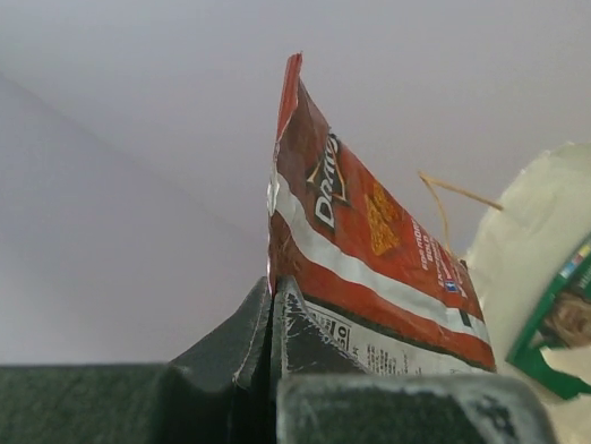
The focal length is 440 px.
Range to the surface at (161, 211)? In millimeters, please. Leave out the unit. 597
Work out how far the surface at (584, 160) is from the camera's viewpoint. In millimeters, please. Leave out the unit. 400
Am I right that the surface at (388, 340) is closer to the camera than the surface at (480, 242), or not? Yes.
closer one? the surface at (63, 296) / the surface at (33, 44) surface at (63, 296)
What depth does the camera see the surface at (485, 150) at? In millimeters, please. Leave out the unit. 643
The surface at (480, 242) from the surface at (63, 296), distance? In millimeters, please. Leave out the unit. 416
